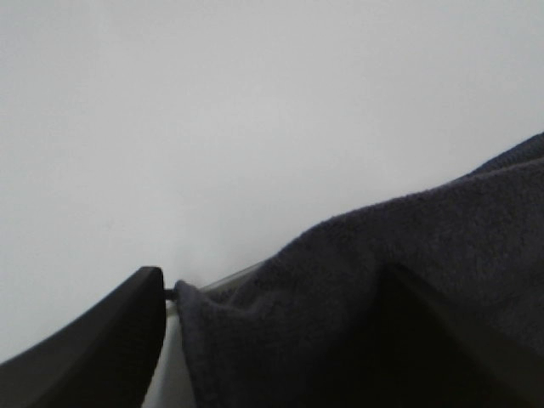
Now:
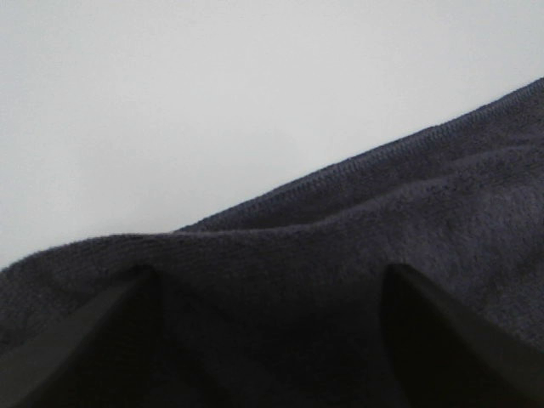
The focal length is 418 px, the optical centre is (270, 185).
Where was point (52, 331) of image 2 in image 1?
on the gripper
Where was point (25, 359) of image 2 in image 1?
on the gripper
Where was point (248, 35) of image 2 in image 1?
[381, 39]
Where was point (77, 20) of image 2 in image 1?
[226, 56]
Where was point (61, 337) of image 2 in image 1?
on the gripper
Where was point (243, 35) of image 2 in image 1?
[376, 40]
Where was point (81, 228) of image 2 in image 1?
[276, 229]
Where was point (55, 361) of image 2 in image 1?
on the gripper
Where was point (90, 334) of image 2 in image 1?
on the gripper
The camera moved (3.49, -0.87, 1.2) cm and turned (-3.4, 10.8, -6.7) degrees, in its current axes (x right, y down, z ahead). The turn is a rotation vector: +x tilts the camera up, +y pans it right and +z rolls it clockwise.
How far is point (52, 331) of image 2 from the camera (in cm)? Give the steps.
Match in image 1: it moves with the camera, so can't triangulate
Depth by eye ≈ 8.2 cm
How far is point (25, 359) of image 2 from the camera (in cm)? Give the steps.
Match in image 1: it moves with the camera, so can't triangulate
Depth by eye ≈ 7.2 cm
